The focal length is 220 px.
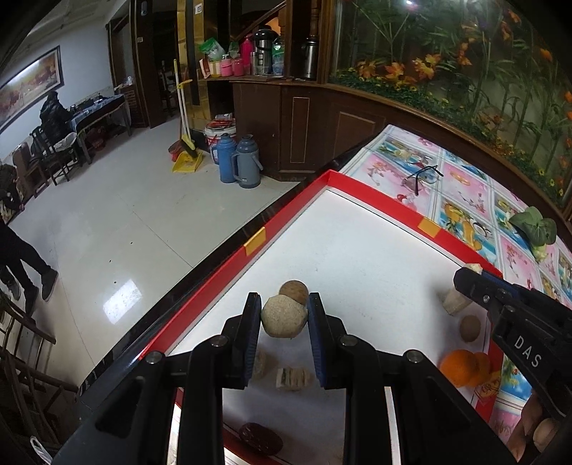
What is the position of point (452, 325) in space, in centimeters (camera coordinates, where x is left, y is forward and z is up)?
(-15.9, 15.2, -7.8)

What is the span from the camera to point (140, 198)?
4.776 feet

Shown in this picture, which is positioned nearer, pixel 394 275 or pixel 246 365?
pixel 246 365

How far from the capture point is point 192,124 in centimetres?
178.6

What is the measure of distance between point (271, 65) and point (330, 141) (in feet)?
2.260

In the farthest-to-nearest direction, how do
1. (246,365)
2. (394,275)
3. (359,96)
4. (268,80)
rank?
(268,80), (359,96), (394,275), (246,365)

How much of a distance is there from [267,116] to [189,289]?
134.7cm

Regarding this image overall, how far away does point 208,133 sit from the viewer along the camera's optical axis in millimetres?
1505

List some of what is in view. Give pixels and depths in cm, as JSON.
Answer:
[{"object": "beige ball", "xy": [284, 318], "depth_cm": 11.6}]

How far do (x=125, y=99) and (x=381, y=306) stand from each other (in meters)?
3.788

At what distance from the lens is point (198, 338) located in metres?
0.142

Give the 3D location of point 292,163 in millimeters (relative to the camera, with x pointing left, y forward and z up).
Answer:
(-63, 1461, 542)

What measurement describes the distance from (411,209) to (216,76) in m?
1.717

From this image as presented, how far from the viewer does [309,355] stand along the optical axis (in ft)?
0.459

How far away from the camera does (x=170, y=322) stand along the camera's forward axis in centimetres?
12.2

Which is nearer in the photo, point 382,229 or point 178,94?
point 382,229

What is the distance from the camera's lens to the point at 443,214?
0.874 ft

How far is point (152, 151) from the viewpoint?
1991 millimetres
